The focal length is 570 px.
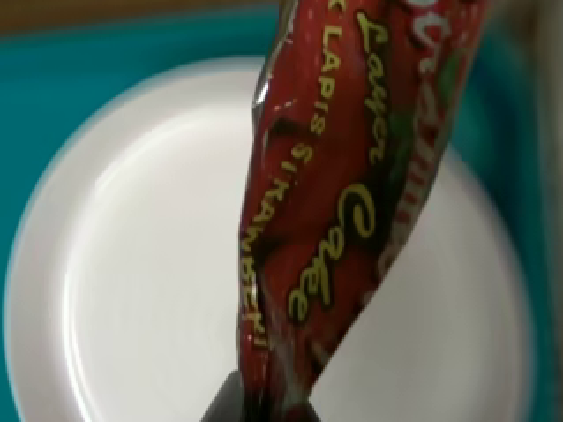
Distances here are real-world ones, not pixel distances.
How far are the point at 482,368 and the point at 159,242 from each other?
12.2 centimetres

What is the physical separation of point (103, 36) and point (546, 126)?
165 mm

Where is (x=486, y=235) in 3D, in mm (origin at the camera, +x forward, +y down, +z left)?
(175, 7, -61)

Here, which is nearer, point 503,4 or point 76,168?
point 503,4

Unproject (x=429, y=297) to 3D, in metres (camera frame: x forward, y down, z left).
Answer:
(0.184, 0.027, -0.047)

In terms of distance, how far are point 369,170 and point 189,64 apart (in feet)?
0.507

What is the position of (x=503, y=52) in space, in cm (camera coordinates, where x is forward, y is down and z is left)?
(18.3, -5.1, -7.1)

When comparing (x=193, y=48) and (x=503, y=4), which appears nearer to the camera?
(x=503, y=4)

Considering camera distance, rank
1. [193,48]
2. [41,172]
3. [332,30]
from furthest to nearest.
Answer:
[41,172], [193,48], [332,30]

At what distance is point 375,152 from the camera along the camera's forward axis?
82 millimetres

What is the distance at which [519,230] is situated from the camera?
0.184 meters

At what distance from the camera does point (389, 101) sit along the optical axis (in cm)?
8.1

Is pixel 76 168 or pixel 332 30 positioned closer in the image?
pixel 332 30

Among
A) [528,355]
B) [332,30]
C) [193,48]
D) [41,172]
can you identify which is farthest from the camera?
[41,172]

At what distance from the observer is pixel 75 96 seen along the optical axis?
0.768 feet

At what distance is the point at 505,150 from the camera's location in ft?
0.604

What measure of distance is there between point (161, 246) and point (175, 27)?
0.275ft

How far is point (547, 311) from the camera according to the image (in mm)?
183

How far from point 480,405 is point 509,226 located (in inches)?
2.19

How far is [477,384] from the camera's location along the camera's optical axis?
0.583 feet

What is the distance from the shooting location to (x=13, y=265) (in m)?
0.221

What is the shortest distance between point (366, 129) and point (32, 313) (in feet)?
0.615

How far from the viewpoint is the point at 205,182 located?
21.4cm
